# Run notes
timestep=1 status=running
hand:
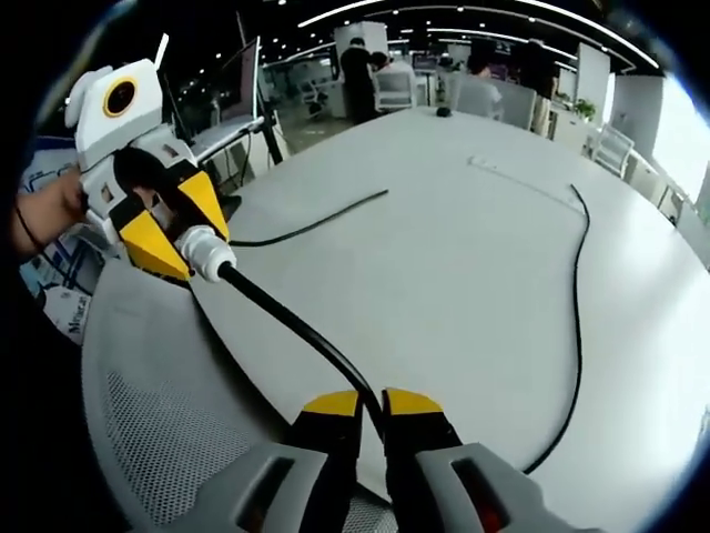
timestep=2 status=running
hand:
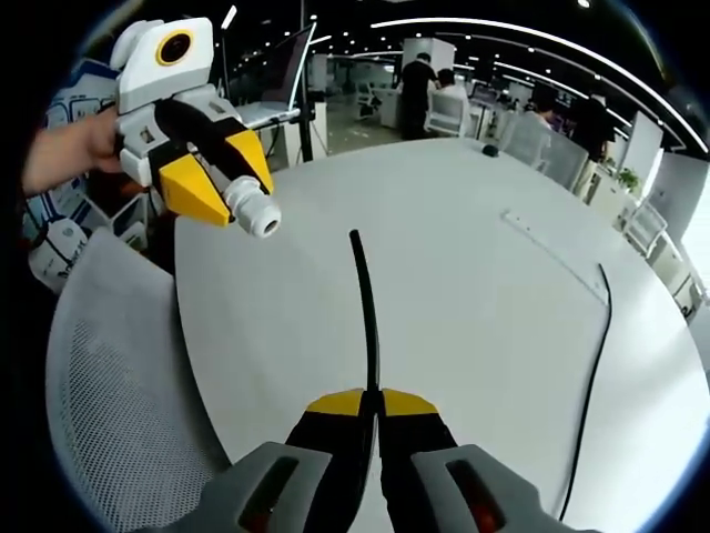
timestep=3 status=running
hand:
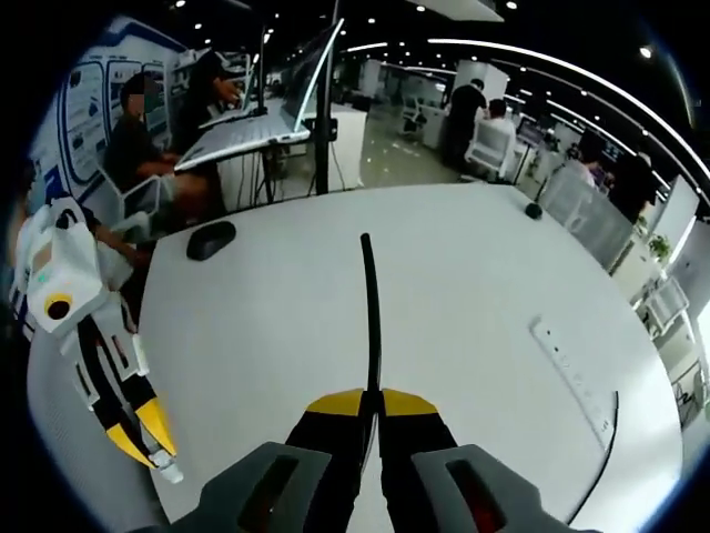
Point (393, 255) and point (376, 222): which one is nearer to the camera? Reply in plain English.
Between point (393, 255) and point (376, 222), the one closer to the camera is point (393, 255).

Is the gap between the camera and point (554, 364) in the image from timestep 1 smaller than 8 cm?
no

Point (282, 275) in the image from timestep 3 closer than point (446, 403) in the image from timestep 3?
no

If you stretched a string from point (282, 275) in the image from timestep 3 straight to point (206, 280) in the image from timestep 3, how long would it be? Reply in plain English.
The direct distance between point (282, 275) in the image from timestep 3 and point (206, 280) in the image from timestep 3 works out to 12.4 cm.

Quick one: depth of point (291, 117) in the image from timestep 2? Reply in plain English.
The range from the camera to point (291, 117) in the image from timestep 2 is 43.2 cm.

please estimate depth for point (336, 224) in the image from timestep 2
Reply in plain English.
The distance from the camera to point (336, 224) in the image from timestep 2 comes out to 36.8 cm.

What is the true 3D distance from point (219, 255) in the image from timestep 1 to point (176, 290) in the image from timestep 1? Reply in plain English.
Straight-line distance, point (219, 255) in the image from timestep 1 to point (176, 290) in the image from timestep 1: 31.6 cm.

